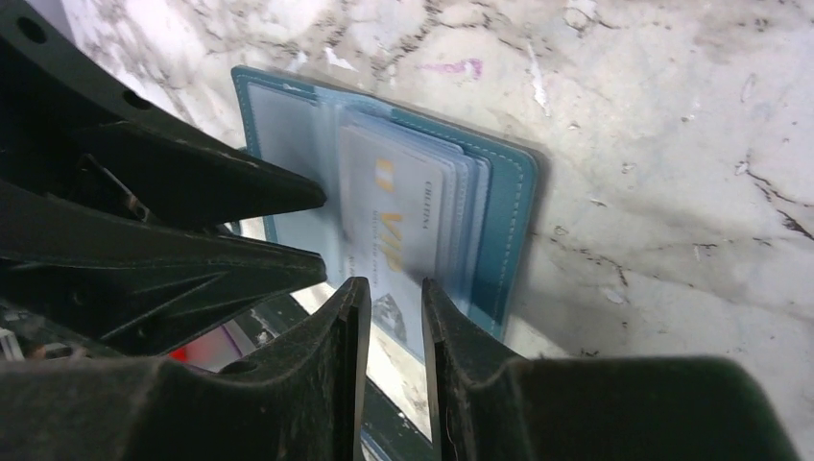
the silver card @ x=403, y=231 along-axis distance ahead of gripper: 18 mm.
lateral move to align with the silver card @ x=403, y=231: Right: 3 mm.
